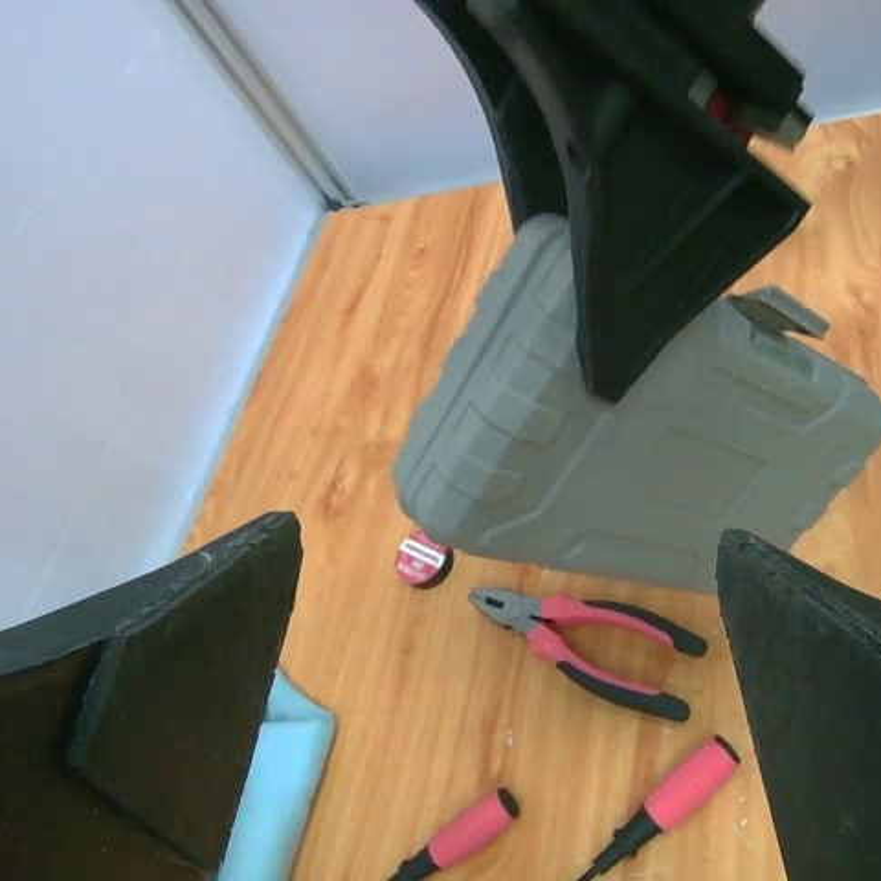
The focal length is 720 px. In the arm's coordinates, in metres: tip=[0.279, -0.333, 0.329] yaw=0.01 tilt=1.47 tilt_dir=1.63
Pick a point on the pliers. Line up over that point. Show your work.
Pliers: pixel (531, 615)
Spot straight below the gripper: (746, 778)
Offset right in the picture ≈ -0.117 m
Offset up in the picture ≈ 0.100 m
Picture right, in the arm's axes = (cos(yaw), sin(yaw)) = (cos(0.01), sin(0.01)) = (1.000, 0.010)
Picture up, in the arm's axes = (-sin(yaw), cos(yaw)) = (-0.010, 1.000)
Move = offset right * picture right + offset up * picture up = -0.117 * (1.000, 0.010) + 0.100 * (-0.010, 1.000) = (-0.118, 0.099) m
Target = tip + move = (0.279, -0.333) + (-0.118, 0.099) = (0.161, -0.234) m
Length of the move = sqrt((-0.118)^2 + 0.099^2) = 0.154 m
Lined up before moving (within 0.02 m)? 0.154 >= 0.02, so no
